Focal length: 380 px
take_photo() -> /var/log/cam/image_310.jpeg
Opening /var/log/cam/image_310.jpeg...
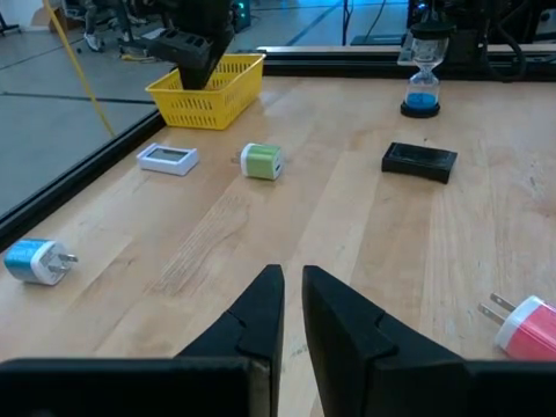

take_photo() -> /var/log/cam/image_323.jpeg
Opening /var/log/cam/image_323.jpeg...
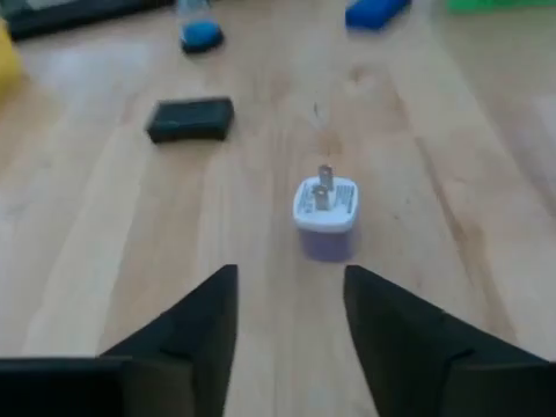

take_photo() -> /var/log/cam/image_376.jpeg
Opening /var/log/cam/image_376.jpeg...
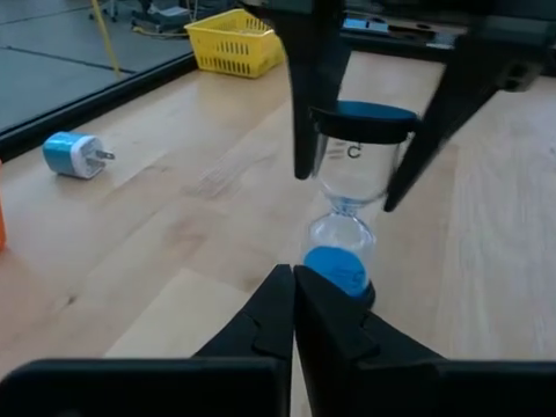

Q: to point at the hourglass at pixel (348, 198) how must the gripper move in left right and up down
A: Right 3.0 cm and up 0.6 cm.
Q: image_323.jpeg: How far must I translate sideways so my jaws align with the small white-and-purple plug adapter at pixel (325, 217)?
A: Right 2.2 cm.
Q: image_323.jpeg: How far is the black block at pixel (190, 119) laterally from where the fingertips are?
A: Left 5.9 cm.
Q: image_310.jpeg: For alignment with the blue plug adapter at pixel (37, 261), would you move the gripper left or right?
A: Left.
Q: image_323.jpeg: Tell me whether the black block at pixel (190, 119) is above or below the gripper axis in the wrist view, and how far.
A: Up 2.5 cm.
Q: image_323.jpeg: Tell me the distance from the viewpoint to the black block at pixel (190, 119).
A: 27.8 cm.
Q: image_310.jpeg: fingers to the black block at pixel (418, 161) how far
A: 28.4 cm.
